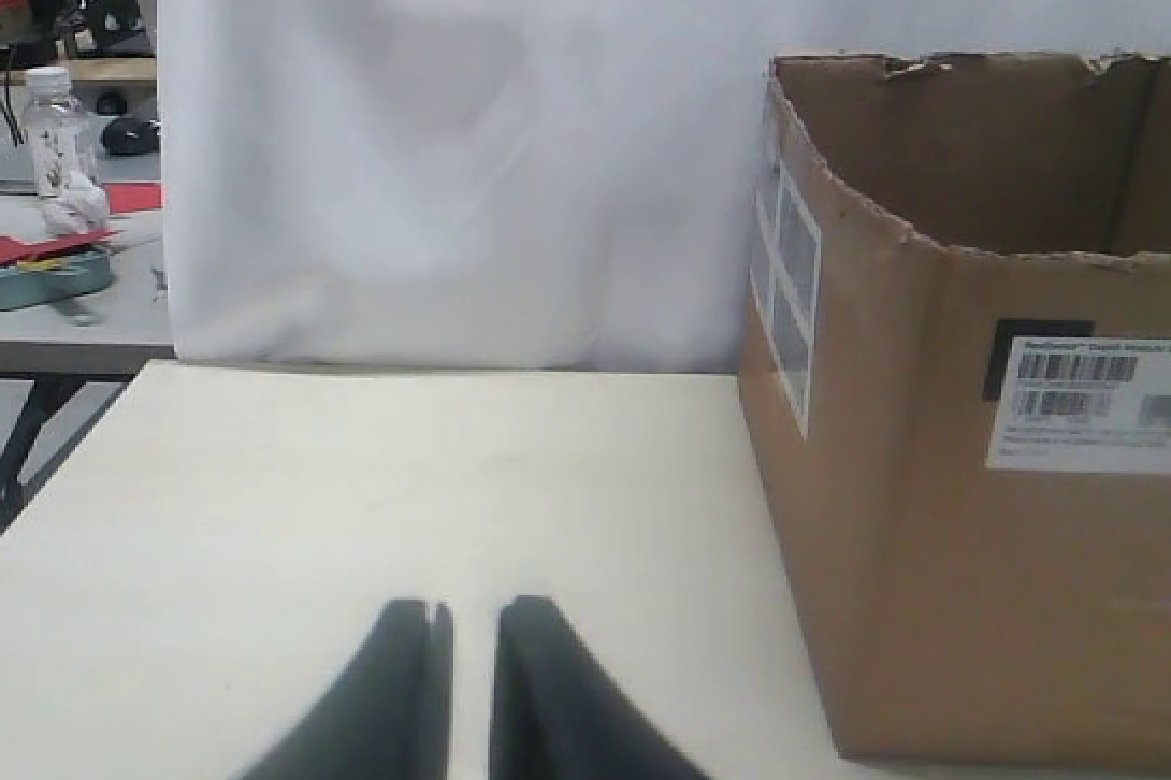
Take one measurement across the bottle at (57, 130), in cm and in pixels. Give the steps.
Actual span ≈ 6.0 cm
Edge pixels: (27, 137), (90, 123)
Apparent span = √((90 − 27)² + (137 − 123)²) = 65 px
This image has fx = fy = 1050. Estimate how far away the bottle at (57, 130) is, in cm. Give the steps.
Depth = focal length × actual span ÷ apparent span = 1050 × 6.0 ÷ 65 = 96.9 cm
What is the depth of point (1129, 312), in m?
0.299
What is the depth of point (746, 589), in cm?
48.2
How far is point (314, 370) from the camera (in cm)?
70.5
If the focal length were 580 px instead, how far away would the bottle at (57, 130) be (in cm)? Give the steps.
Depth = focal length × actual span ÷ apparent span = 580 × 6.0 ÷ 65 = 53.5 cm
